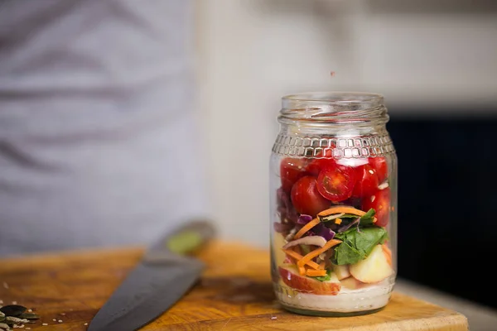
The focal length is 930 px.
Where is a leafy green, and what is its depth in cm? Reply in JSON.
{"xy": [357, 244], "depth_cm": 56.3}
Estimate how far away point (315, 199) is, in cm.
56.5
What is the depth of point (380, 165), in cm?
58.6
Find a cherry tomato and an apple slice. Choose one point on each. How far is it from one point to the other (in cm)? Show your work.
Cherry tomato: at (308, 197), depth ≈ 56.7 cm
Apple slice: at (308, 282), depth ≈ 57.4 cm
Offset in the image plane ≈ 5.3 cm
Depth offset = 57.4 − 56.7 = 0.7 cm
Total distance = √(offset in the image plane² + depth offset²) = √(5.3² + 0.7²) = 5.3 cm
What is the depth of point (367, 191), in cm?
57.2
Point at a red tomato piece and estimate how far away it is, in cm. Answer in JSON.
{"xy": [378, 206], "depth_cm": 57.7}
